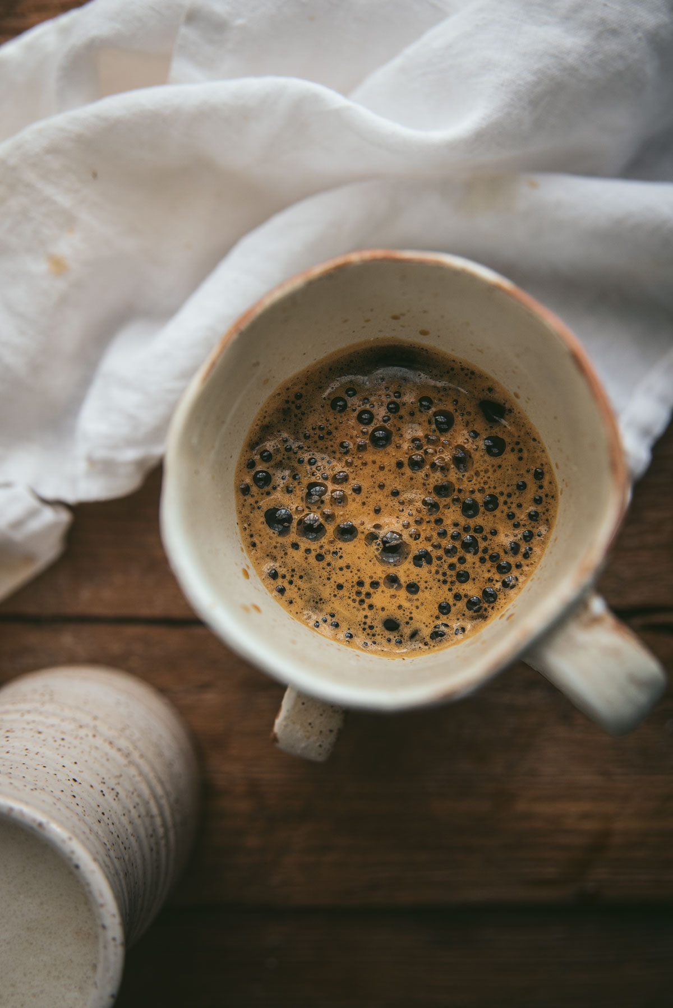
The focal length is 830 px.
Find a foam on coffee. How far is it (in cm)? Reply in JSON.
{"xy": [393, 498], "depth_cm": 19.8}
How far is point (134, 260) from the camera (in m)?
0.217
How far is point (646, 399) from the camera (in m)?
0.212
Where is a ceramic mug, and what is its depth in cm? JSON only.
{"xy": [549, 403], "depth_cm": 17.3}
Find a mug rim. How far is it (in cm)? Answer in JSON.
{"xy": [498, 651], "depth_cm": 14.2}
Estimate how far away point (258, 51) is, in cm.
21.0
